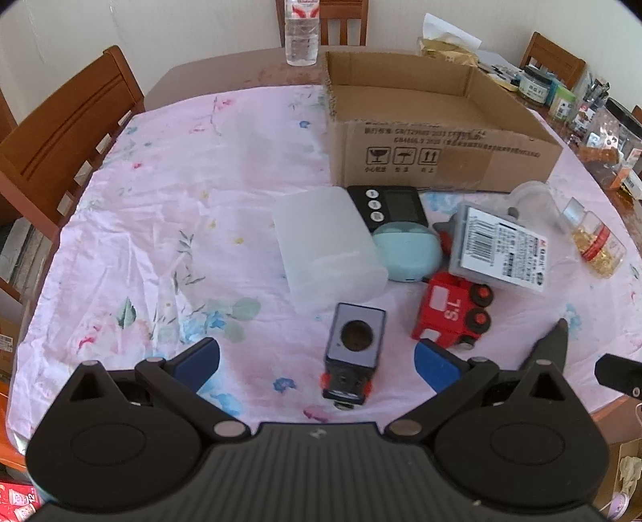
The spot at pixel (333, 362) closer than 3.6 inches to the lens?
No
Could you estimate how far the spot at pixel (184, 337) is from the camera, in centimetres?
Around 19.5 centimetres
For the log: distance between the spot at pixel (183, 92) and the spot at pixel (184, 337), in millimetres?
Around 478 millimetres
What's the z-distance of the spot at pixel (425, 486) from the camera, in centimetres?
Around 4.1 centimetres
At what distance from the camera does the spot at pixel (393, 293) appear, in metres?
Around 0.218 metres
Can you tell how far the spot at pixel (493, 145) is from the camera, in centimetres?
Around 22.4 centimetres
